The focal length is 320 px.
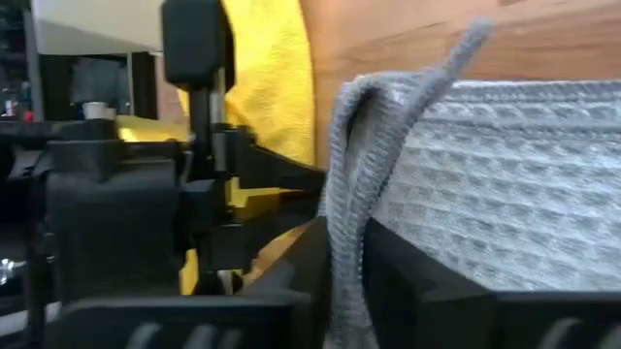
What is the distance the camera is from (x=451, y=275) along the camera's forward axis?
0.065m

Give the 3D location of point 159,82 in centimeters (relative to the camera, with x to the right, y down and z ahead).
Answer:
(-23.7, -14.2, 47.7)

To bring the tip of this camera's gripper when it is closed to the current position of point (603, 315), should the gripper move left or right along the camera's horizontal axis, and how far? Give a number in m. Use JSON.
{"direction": "right", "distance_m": 0.022}

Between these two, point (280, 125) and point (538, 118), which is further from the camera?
point (280, 125)

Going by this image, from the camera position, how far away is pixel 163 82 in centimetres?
46.5

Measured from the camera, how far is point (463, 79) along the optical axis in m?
0.141

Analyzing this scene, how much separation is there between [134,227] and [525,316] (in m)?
0.136

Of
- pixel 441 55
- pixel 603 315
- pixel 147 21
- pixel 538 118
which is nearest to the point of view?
pixel 603 315

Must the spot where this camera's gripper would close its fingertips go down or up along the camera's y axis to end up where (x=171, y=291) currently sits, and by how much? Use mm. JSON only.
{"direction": "down", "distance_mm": 31}

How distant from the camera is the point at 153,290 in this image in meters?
0.133

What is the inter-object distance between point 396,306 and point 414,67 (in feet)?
0.417

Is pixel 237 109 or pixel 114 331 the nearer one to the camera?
pixel 114 331

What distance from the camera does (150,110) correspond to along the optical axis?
500mm

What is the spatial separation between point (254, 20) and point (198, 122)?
0.090 m

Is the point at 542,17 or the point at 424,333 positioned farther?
the point at 542,17

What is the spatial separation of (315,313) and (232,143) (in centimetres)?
12.1

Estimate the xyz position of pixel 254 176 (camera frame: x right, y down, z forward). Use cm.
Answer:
(-3.3, 0.0, 17.3)

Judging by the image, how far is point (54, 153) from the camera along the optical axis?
0.410 feet

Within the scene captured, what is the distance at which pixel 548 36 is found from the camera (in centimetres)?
11.7

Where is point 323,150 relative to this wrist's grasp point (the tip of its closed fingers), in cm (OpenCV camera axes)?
(-0.5, -3.6, 10.3)

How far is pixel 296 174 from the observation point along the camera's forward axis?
0.604ft

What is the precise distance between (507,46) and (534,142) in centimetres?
4.1

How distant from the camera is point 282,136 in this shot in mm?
211

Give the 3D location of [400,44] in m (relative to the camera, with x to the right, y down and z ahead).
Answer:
(0.044, -0.069, 0.164)

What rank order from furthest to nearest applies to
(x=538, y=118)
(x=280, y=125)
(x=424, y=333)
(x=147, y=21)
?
(x=147, y=21) → (x=280, y=125) → (x=538, y=118) → (x=424, y=333)

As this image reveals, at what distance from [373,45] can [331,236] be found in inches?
4.96

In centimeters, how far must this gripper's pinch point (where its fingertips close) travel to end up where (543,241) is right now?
7.5
